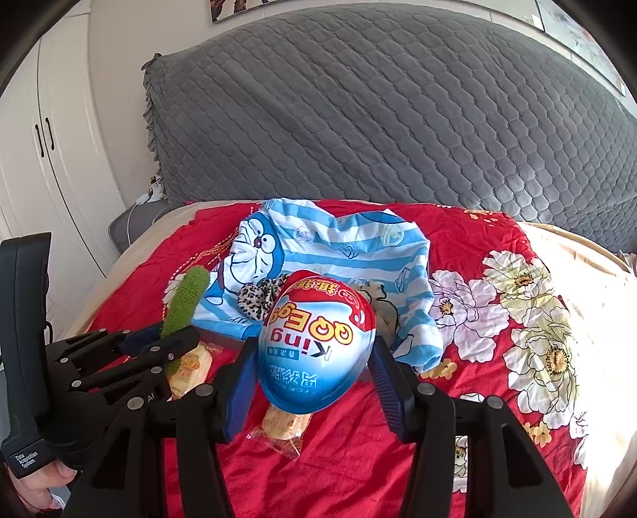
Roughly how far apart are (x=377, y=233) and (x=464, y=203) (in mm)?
358

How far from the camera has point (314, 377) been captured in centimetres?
8.8

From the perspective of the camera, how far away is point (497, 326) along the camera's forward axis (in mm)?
249

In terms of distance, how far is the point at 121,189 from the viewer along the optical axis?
114.9cm

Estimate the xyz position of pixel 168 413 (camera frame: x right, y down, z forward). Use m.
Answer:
(-0.050, 0.046, 0.063)

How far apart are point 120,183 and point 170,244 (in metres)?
1.252

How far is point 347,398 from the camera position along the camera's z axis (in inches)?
9.27

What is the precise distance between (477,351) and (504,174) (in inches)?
19.88

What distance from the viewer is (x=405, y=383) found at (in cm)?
7.6

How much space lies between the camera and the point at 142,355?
124mm

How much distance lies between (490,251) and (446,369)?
24.3 centimetres

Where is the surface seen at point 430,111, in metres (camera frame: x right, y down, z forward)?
(0.267, -0.391, 0.429)

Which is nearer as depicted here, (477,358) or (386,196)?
(477,358)

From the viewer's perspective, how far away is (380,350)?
0.098m

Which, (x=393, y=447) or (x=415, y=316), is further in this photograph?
(x=415, y=316)

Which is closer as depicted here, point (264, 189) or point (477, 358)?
point (477, 358)

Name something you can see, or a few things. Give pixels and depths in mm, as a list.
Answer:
- toy egg (317, 342): 89 mm

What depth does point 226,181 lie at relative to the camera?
2.200ft
